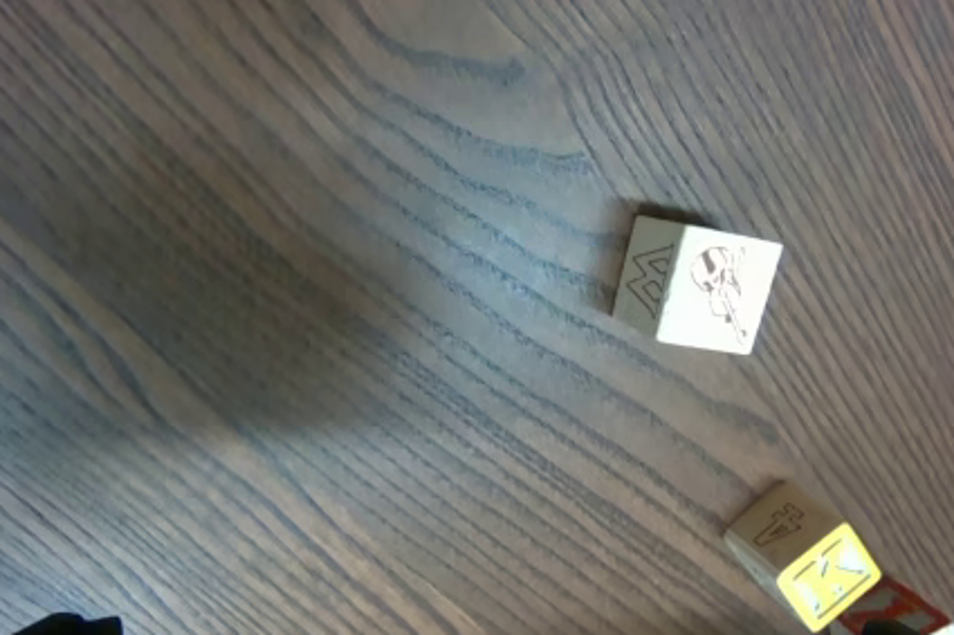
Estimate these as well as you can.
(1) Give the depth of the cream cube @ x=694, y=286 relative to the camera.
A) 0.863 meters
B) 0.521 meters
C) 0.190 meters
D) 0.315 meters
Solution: C
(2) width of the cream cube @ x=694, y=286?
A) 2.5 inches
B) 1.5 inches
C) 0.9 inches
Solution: B
